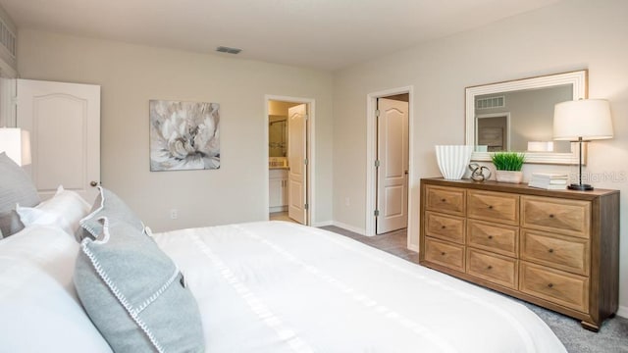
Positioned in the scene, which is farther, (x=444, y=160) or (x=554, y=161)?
(x=444, y=160)

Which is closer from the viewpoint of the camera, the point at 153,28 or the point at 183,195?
the point at 153,28

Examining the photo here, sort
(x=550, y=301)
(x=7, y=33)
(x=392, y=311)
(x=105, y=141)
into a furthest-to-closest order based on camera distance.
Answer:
(x=105, y=141) → (x=7, y=33) → (x=550, y=301) → (x=392, y=311)

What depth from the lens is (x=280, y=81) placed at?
202 inches

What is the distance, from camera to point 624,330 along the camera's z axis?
7.93 feet

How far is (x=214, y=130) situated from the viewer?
4.61m

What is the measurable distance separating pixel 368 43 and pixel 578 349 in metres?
3.48

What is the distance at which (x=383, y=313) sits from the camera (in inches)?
44.9

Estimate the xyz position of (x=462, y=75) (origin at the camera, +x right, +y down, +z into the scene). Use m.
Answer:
(1.60, -1.10, 3.64)

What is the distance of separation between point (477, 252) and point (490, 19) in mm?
2239

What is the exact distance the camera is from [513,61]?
3.21 m

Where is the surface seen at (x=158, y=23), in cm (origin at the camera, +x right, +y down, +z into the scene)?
(-158, -156, 342)

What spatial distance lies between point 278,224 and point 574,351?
211 cm

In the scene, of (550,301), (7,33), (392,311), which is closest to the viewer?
(392,311)

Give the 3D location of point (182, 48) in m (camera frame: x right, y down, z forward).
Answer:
(-1.67, -1.62, 4.29)

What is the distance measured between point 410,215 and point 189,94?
3.28 m

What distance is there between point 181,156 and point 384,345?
4040mm

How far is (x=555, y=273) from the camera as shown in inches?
101

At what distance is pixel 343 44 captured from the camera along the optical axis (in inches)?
162

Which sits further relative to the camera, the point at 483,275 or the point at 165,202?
the point at 165,202

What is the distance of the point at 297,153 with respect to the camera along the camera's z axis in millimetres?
5859

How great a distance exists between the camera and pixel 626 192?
102 inches

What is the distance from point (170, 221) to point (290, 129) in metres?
2.64
